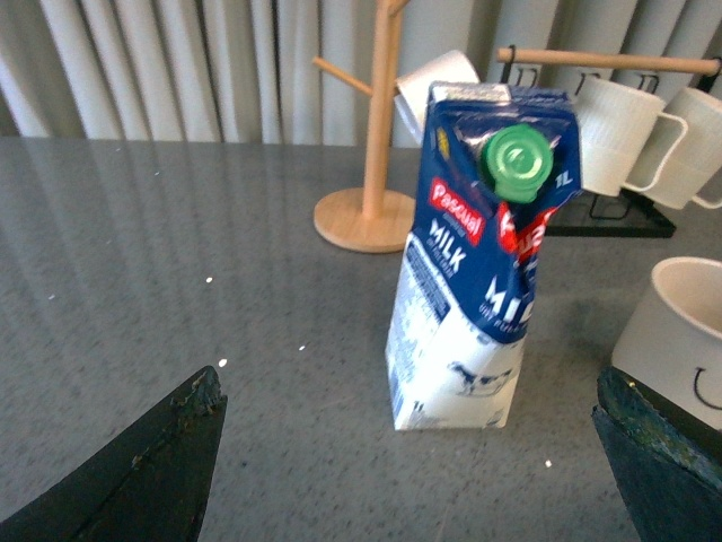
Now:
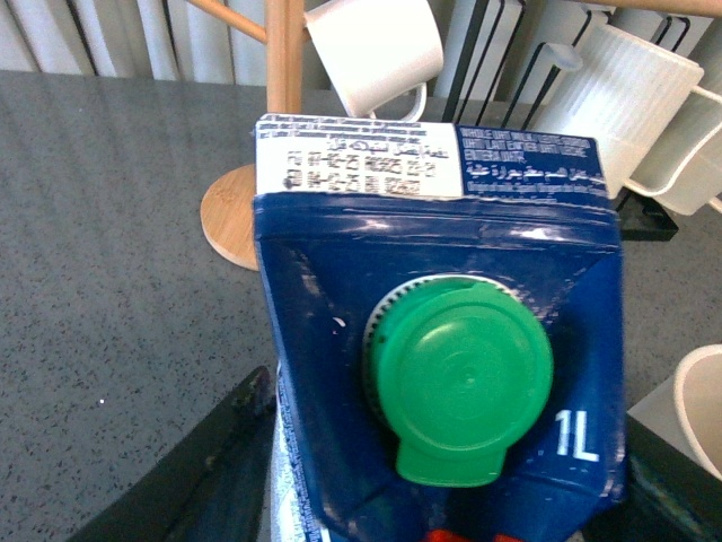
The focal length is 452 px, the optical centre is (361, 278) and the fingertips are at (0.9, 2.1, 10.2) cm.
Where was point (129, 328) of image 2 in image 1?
[275, 281]
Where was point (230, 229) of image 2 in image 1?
[337, 225]
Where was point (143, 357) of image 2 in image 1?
[287, 297]
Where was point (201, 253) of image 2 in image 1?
[316, 242]
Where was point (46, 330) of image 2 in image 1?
[223, 281]
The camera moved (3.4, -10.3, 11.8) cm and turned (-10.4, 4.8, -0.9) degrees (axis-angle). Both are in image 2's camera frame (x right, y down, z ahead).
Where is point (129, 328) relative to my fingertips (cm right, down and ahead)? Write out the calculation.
Same point in image 1: (275, 281)
Lens distortion: small
With the camera's turn undone = (275, 281) rotated by (10.4, -4.8, 0.9) degrees = (234, 196)
Disparity in y = 196 - 328 = -132 px
Pixels from centre = 196 - 278 = -82 px
Depth = (focal length * move down - pixels from centre * move ahead) / disparity = (452 * (-10.3) - (-82) * 11.8) / (-132) = (-4655.6 - (-967.6)) / (-132) = -3688 / (-132) = 27.9 cm
Right of the camera = (x - centre x) * depth / focal length = (129 - 361) * 27.9 / 452 = -14.3 cm
Down from the camera = (y - centre y) * depth / focal length = (328 - 278) * 27.9 / 452 = 3.1 cm
Offset = (right, down, depth) - fingertips = (-14.3, 3.1, 27.9) - (0.9, 2.1, 10.2) = (-15.2, 1.0, 17.7) cm
If I closed now, would that point be between the fingertips? no
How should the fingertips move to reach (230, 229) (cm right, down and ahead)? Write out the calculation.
Same point in image 1: (337, 225)
Lens distortion: small
With the camera's turn undone = (337, 225) rotated by (10.4, -4.8, 0.9) degrees = (299, 138)
Disparity in y = 138 - 229 = -91 px
Pixels from centre = 138 - 278 = -140 px
Depth = (focal length * move down - pixels from centre * move ahead) / disparity = (452 * (-10.3) - (-140) * 11.8) / (-91) = (-4655.6 - (-1652)) / (-91) = -3003.6 / (-91) = 33.0 cm
Right of the camera = (x - centre x) * depth / focal length = (230 - 361) * 33.0 / 452 = -9.6 cm
Down from the camera = (y - centre y) * depth / focal length = (229 - 278) * 33.0 / 452 = -3.6 cm
Offset = (right, down, depth) - fingertips = (-9.6, -3.6, 33.0) - (0.9, 2.1, 10.2) = (-10.5, -5.7, 22.8) cm
If I closed now, would that point be between the fingertips? no
